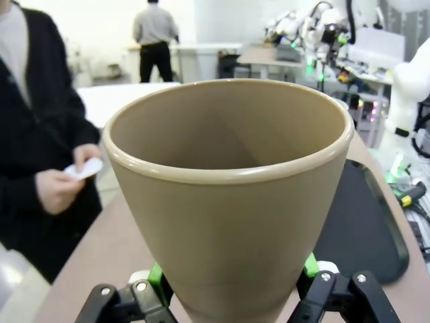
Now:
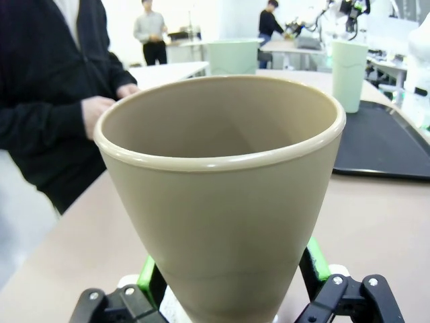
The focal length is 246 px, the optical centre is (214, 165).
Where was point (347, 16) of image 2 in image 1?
[328, 46]
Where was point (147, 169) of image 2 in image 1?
moved
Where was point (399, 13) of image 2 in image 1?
[384, 21]
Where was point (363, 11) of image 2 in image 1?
[347, 42]
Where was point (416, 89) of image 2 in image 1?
[397, 129]
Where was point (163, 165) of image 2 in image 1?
moved
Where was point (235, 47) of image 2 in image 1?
hidden
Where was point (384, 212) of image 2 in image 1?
out of view
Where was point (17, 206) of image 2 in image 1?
out of view
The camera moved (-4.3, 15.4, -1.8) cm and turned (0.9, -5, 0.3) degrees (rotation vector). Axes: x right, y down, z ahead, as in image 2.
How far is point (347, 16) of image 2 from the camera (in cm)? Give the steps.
In image 1: (328, 46)
Lens distortion: too large to triangulate
Depth ≈ 66.5 cm
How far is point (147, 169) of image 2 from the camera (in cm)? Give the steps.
In image 1: it moved, so can't triangulate
Depth ≈ 5.3 cm
